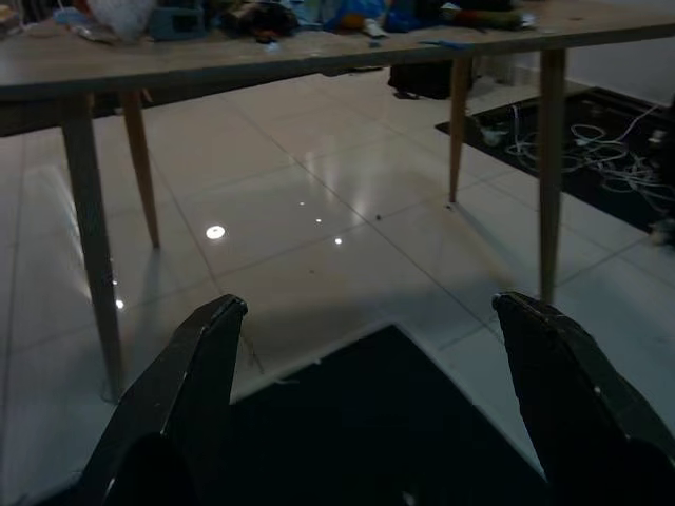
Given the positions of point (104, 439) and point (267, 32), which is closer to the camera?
point (104, 439)

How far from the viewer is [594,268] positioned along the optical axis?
1240 mm

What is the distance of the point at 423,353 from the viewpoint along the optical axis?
100.8cm

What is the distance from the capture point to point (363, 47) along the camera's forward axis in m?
0.639

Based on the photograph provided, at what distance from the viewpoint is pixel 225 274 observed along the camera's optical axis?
124.3 centimetres

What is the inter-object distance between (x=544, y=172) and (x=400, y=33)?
432mm

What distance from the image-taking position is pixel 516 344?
0.330ft

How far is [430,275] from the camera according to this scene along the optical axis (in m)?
1.228

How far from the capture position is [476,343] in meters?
1.032

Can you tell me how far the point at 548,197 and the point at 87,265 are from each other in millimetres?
921

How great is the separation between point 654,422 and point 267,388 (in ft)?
3.070

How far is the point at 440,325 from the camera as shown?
107.9 centimetres

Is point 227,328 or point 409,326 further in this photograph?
point 409,326

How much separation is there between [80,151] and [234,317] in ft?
2.309

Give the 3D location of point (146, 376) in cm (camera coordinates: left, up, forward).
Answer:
(3.5, -2.3, 7.6)

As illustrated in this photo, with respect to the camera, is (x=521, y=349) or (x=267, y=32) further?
(x=267, y=32)

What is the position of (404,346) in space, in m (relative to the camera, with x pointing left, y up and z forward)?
(-0.150, -0.229, 1.026)

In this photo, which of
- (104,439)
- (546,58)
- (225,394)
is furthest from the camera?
(546,58)

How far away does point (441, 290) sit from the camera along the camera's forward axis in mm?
1181

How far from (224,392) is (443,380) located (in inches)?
36.64

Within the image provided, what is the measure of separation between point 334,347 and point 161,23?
73.6 cm

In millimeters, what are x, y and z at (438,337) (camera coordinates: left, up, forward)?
(-235, -214, 1048)

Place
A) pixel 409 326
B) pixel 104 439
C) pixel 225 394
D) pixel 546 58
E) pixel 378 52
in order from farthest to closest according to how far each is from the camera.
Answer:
pixel 409 326 → pixel 546 58 → pixel 378 52 → pixel 225 394 → pixel 104 439
